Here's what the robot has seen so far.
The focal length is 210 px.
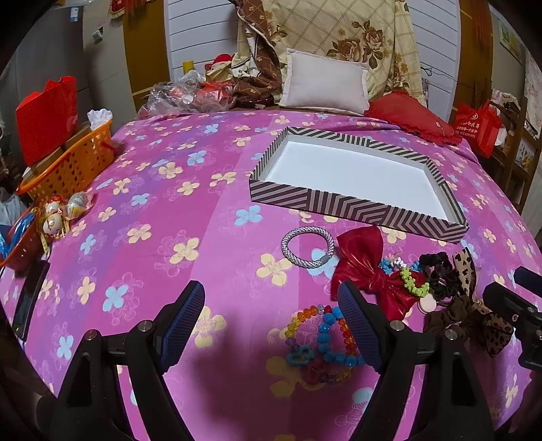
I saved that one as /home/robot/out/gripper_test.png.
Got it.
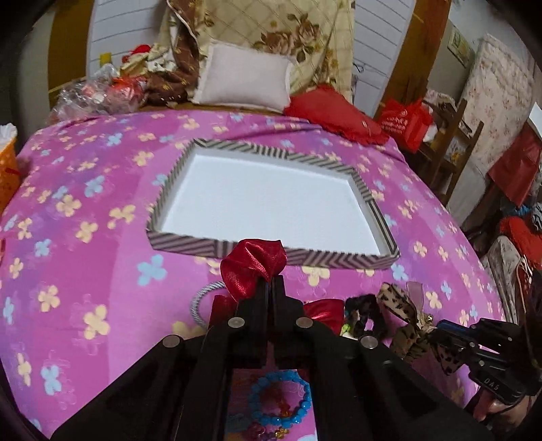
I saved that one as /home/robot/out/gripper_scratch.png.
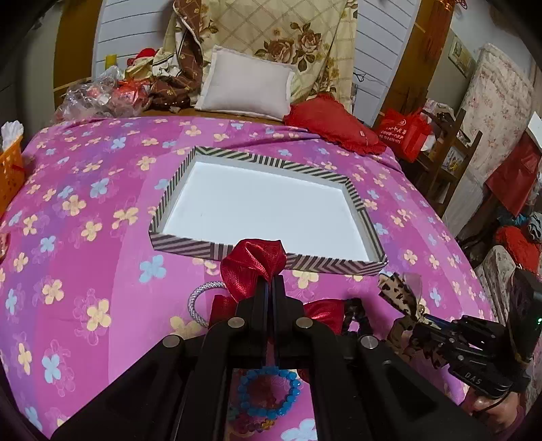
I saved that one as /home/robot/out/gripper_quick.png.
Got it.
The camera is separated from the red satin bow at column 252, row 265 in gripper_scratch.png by 4.6 inches.
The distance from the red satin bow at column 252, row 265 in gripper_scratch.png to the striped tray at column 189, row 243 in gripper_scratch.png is 4.6 inches.
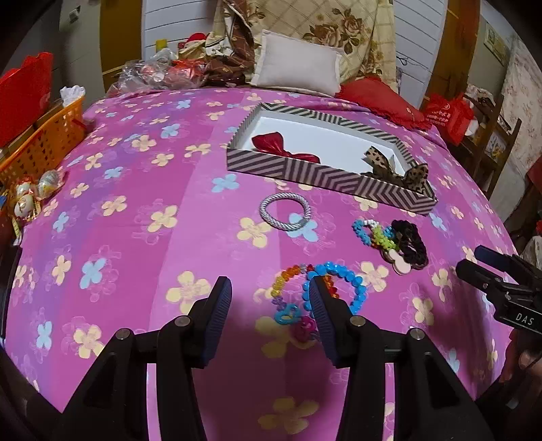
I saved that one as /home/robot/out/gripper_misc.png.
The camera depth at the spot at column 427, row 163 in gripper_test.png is 13.5 inches.
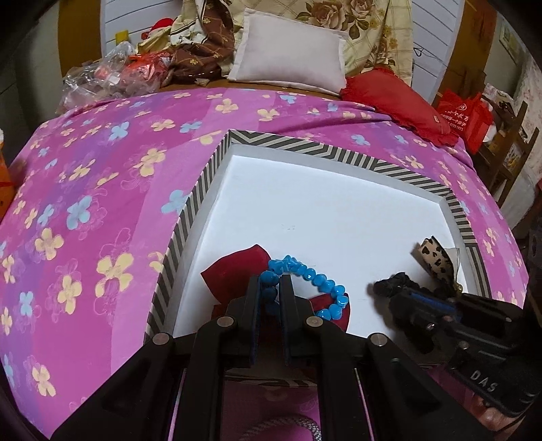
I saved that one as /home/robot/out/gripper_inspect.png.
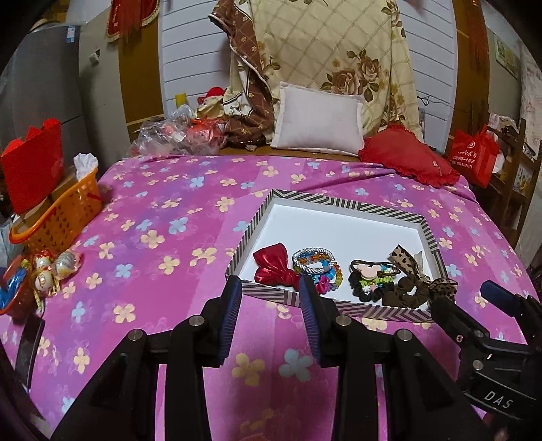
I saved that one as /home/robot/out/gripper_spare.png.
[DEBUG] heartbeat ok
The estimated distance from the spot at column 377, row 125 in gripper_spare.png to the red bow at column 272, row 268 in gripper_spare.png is 36.9 inches.
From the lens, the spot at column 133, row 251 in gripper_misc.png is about 7.3 inches away.
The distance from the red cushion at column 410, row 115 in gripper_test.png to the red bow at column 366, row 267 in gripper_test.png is 29.0 inches.
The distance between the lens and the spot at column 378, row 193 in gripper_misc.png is 10.3 inches.
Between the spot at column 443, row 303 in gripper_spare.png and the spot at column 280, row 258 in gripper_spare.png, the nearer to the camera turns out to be the spot at column 443, row 303 in gripper_spare.png.
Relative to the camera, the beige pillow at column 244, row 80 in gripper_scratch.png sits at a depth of 27.2 inches.
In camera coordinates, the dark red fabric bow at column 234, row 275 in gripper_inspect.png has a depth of 5.1 inches.
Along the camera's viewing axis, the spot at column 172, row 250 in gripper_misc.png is 7.6 inches out.
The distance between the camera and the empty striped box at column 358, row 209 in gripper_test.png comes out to 9.5 inches.
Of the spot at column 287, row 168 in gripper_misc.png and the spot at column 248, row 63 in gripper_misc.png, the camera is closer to the spot at column 287, row 168 in gripper_misc.png.
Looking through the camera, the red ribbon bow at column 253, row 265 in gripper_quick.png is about 4.6 inches away.
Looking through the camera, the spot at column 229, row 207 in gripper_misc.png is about 9.3 inches away.
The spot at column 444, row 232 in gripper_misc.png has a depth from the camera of 10.2 inches.
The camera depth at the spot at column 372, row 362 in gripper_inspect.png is 2.2 inches.
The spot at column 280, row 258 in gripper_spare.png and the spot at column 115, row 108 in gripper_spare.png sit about 61.8 inches from each other.
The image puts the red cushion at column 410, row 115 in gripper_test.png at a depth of 22.4 inches.
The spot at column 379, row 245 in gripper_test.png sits 7.3 inches from the camera.
